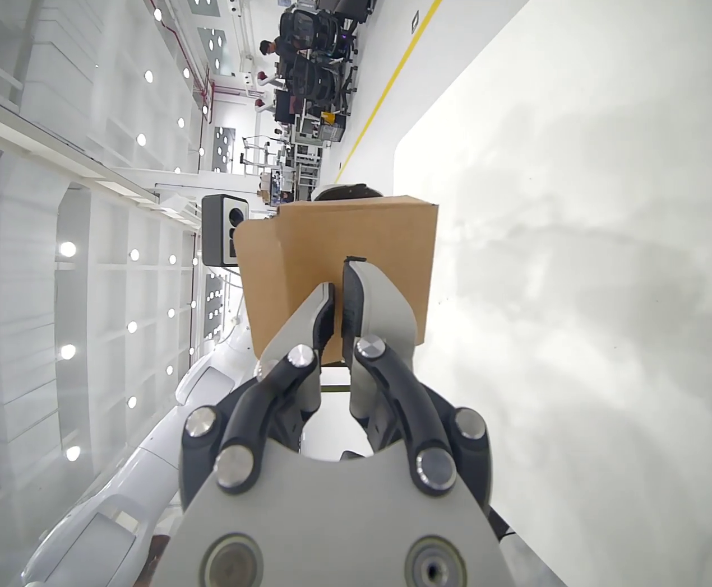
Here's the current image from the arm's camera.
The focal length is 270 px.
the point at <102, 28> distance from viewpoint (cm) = 280
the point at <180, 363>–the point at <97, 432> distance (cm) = 211
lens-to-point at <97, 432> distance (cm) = 363
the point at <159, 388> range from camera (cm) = 505
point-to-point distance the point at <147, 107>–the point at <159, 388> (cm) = 508
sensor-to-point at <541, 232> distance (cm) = 27
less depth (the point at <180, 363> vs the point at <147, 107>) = point at <147, 107>
